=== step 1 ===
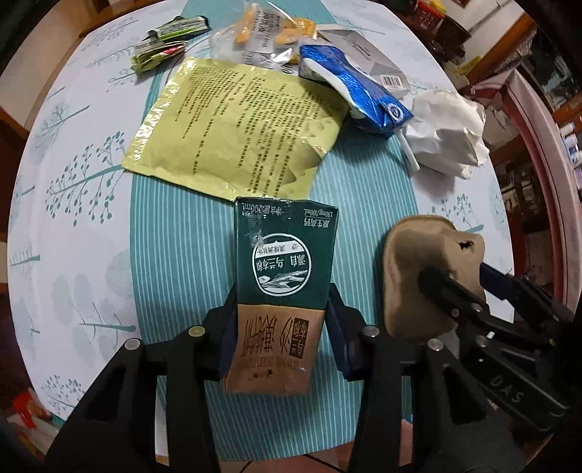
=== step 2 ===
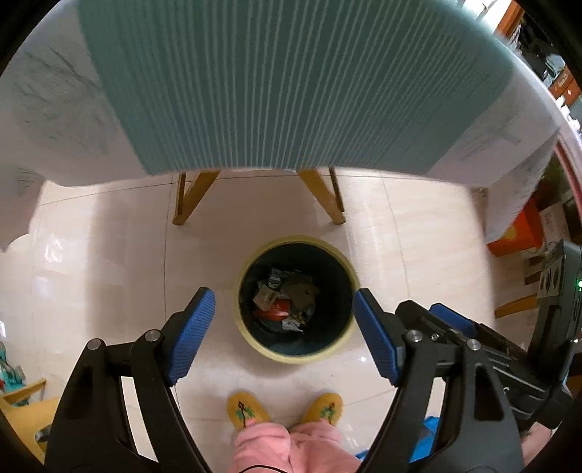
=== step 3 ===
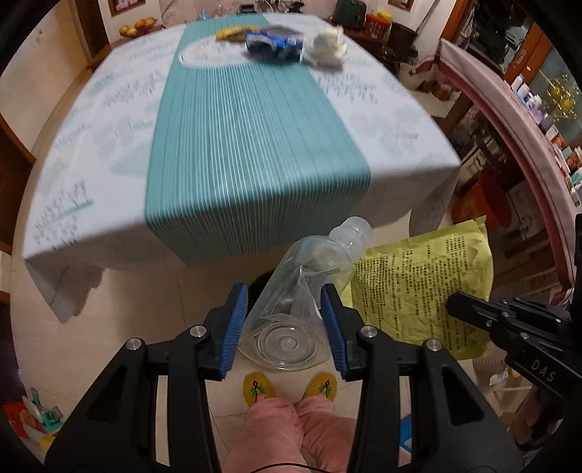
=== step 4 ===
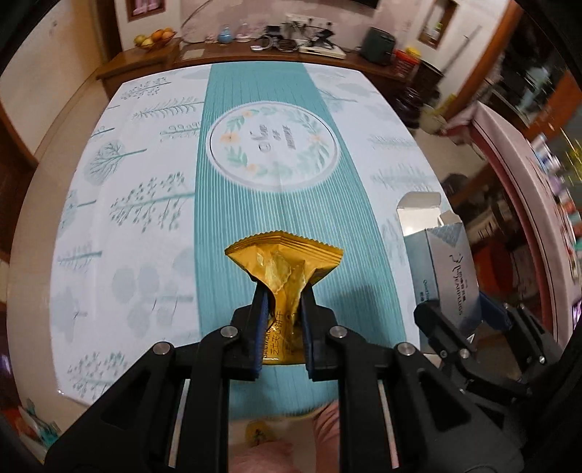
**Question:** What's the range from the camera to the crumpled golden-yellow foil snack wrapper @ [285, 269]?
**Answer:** 4.3 inches

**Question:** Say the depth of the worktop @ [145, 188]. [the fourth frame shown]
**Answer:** 10.2 inches

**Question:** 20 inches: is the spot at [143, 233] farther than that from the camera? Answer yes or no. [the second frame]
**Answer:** yes

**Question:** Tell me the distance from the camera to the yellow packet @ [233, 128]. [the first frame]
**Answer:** 6.3 inches

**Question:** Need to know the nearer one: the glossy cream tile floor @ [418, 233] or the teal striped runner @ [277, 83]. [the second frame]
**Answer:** the teal striped runner

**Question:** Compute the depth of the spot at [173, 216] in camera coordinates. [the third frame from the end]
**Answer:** 27.6 inches

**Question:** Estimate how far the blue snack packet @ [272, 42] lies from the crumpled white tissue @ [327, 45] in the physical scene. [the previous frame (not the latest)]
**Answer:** 3.7 inches

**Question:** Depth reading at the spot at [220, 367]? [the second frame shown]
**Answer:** 23.2 inches

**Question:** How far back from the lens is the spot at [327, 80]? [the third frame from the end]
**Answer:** 3.4 inches

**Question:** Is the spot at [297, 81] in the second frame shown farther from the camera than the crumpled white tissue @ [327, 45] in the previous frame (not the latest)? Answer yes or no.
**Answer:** no

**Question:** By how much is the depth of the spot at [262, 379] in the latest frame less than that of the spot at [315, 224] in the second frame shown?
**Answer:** 21.7 inches

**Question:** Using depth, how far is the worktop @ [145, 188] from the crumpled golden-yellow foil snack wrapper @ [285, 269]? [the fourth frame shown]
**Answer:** 9.9 inches

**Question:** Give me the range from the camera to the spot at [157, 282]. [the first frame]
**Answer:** 5.6 inches

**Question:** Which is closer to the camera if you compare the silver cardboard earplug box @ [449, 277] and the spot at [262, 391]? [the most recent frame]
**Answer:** the silver cardboard earplug box @ [449, 277]

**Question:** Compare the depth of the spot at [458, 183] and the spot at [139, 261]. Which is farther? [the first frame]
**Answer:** the spot at [458, 183]

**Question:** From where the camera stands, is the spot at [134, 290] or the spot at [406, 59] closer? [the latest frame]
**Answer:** the spot at [134, 290]

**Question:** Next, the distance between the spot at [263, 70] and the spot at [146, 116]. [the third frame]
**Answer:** 7.7 inches

